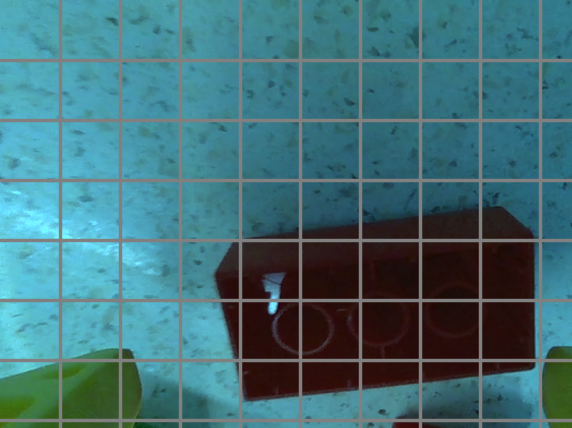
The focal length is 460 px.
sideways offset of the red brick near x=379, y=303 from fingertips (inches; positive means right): +0.3
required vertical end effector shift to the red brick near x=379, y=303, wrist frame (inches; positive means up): +0.4
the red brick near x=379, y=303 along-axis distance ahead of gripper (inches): 0.4
